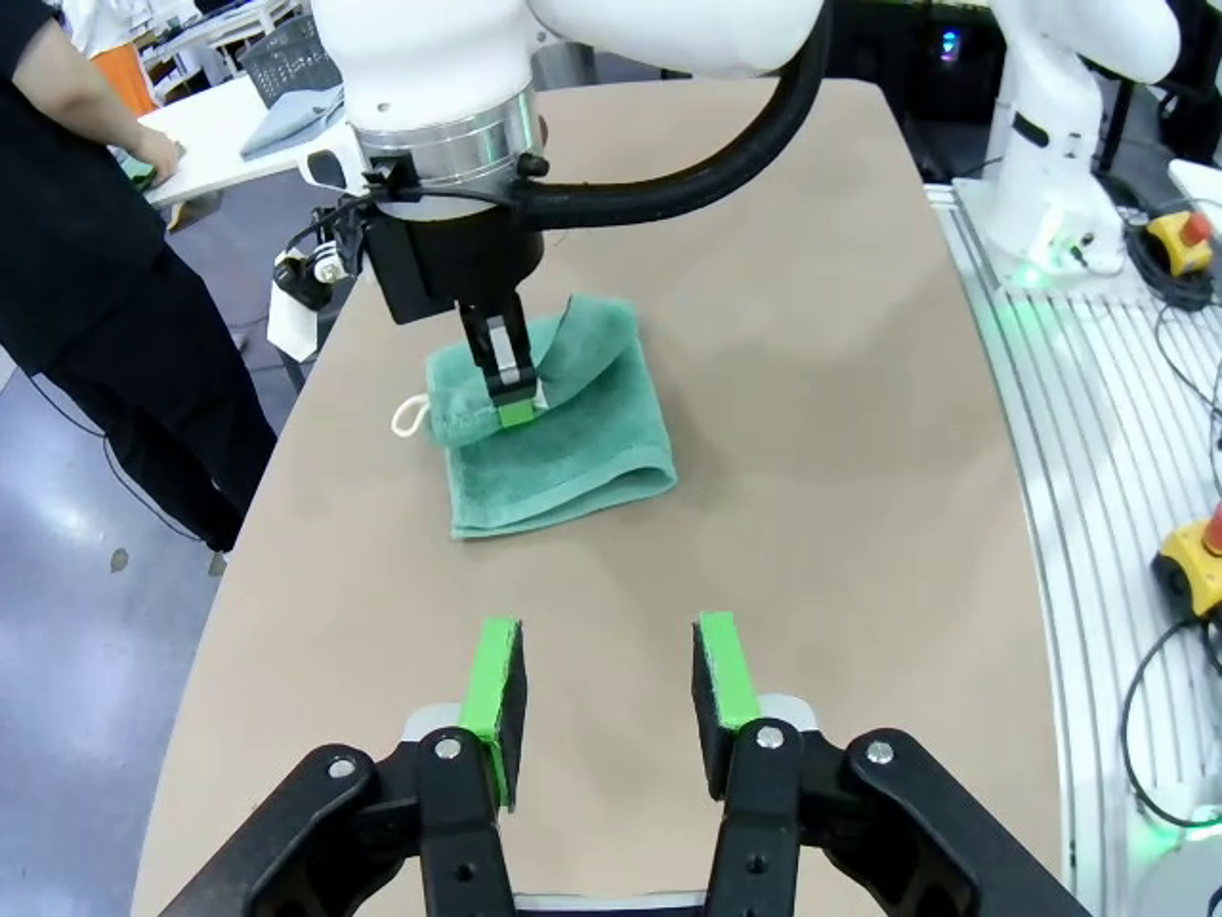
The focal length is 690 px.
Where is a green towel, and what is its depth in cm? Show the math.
Location: (592, 453)
Edge pixels: (440, 444), (652, 386)
Apparent size = sqrt((652 - 440)^2 + (444 - 386)^2) = 220 px
Actual size ≈ 16.3 cm
Distance = focal length * actual size / apparent size = 690 * 16.3 / 220 = 51.1 cm
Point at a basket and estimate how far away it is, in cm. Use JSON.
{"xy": [291, 62], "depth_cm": 102.4}
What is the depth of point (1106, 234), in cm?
68.3
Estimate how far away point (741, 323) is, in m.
0.563
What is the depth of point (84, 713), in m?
1.396
